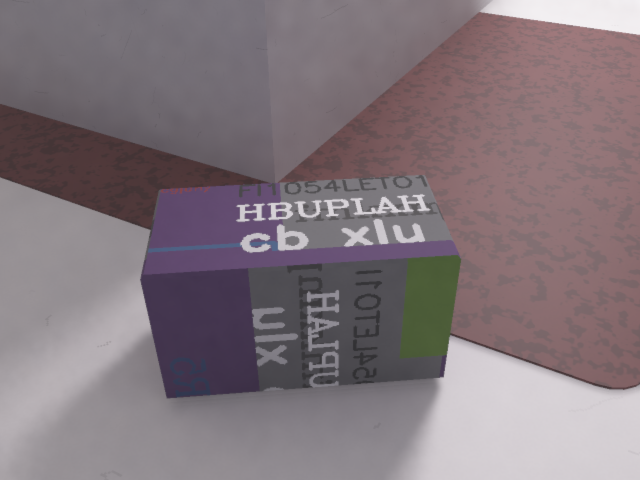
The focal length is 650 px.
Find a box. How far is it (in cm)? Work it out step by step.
Pixel: (299, 285)
Edge pixels: (144, 295), (458, 272)
Span in the image = √((458 − 144)² + (295 − 272)²) = 315 px
Physical span ≈ 7.9 cm
Depth = focal length × physical span ÷ span in the image = 650 × 7.9 ÷ 315 = 16.3 cm
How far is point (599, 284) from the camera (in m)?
0.223
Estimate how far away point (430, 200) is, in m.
0.184
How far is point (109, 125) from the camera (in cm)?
31.3
